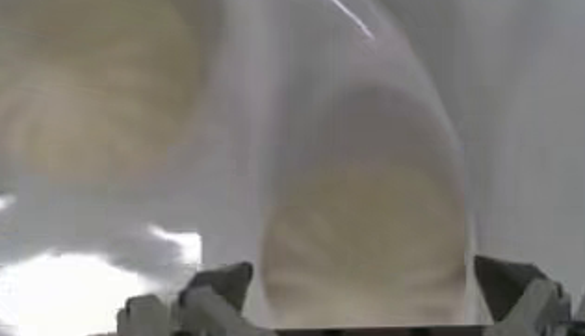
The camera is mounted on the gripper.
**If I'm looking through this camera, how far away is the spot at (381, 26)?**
Roughly 9.6in from the viewpoint.

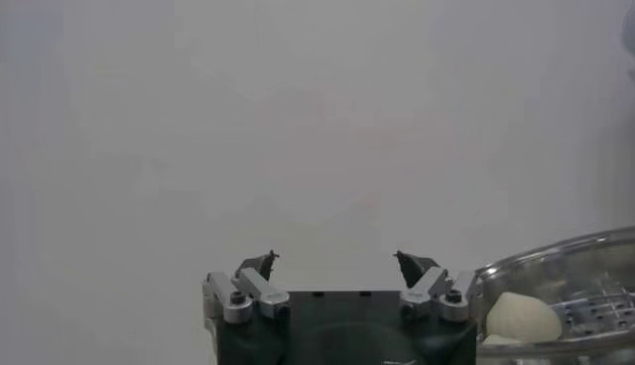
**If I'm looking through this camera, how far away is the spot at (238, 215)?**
Roughly 23.5in from the viewpoint.

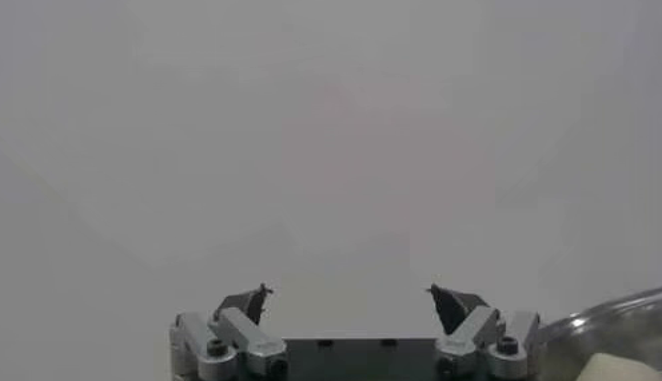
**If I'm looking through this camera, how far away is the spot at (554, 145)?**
Roughly 27.7in from the viewpoint.

